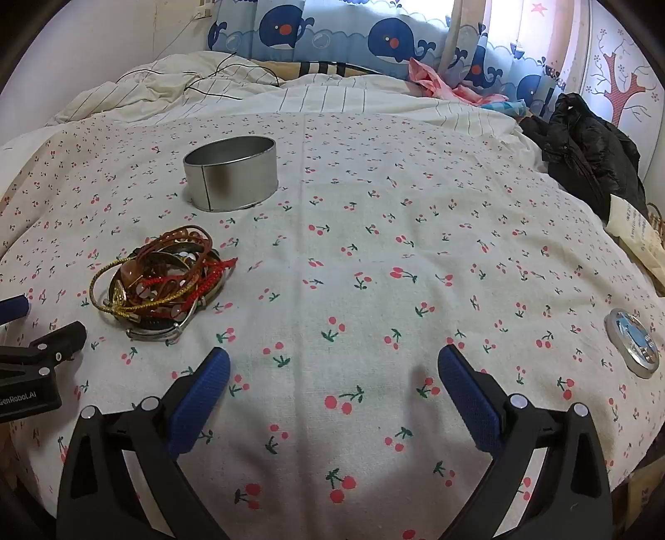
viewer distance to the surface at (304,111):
22 in
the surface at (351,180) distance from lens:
10 in
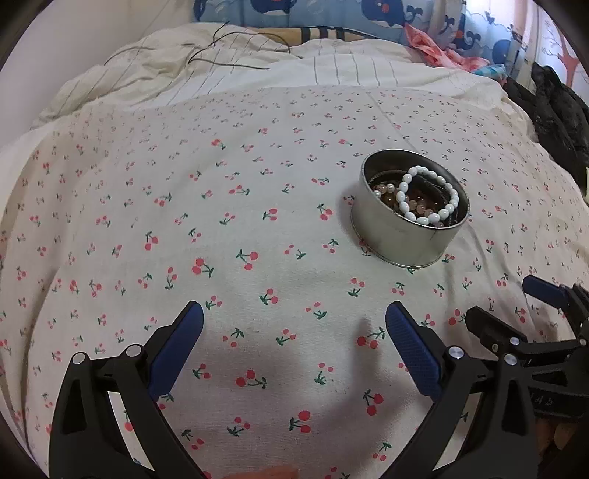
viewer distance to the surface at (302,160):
9 in
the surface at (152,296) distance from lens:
6 in
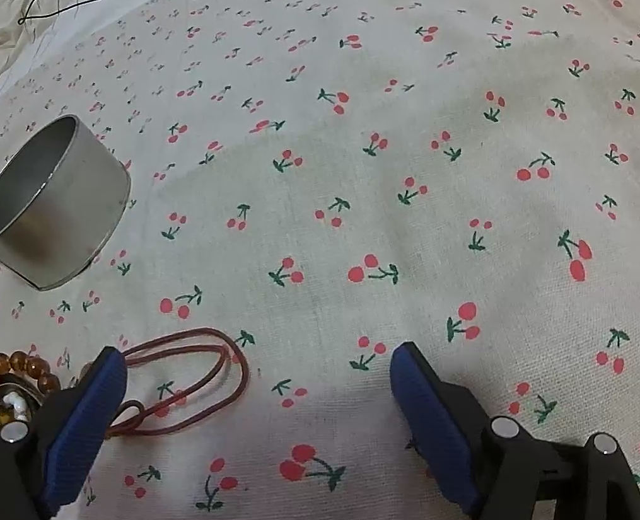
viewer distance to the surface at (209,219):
6 in
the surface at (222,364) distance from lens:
5 in
